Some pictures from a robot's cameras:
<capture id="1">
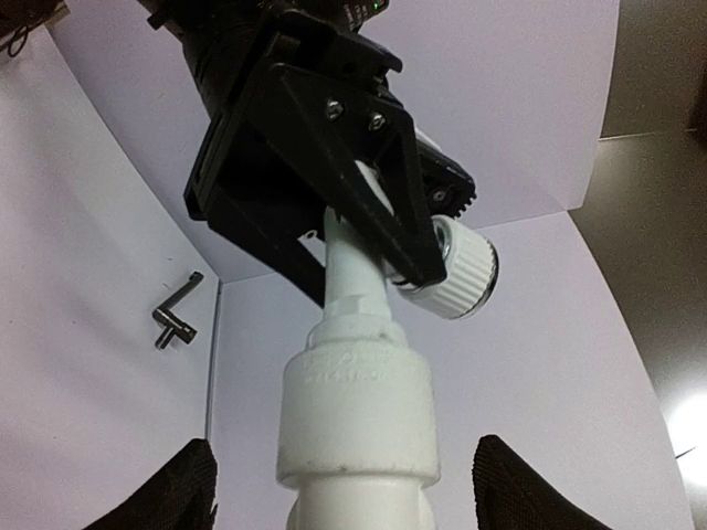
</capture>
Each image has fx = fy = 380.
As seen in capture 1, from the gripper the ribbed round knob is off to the right.
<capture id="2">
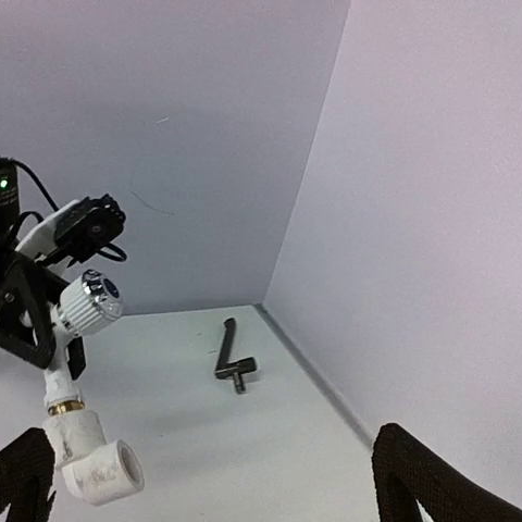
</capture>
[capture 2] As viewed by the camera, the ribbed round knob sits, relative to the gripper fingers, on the left.
